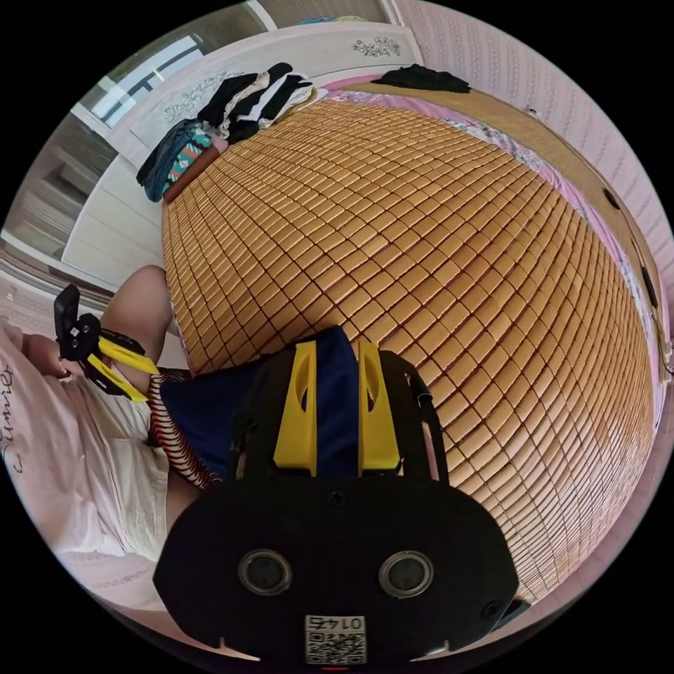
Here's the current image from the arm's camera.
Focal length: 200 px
The real-world distance between the surface at <323, 264> and the surface at <366, 301> is approximately eight centimetres.
Along the camera's viewing axis, the surface at <323, 264> is twenty-five centimetres out.
The segment joining the surface at <260, 456> and the surface at <184, 463> has a length of forty-one centimetres.
For the surface at <260, 456> versus the surface at <196, 480>, the deeper object is the surface at <196, 480>.
The distance between the camera and the surface at <282, 323> comes out to twenty-five centimetres.
A straight line from the surface at <237, 352> to the surface at <196, 480> would be twenty-nine centimetres long.
